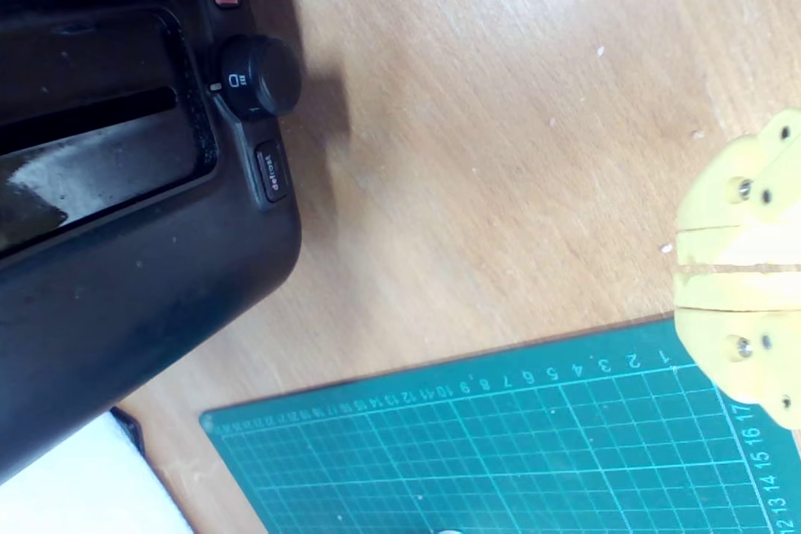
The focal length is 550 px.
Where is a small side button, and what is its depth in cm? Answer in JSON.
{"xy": [270, 160], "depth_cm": 28.5}
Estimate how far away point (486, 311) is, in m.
0.32
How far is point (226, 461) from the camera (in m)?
0.53
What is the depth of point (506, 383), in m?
0.33
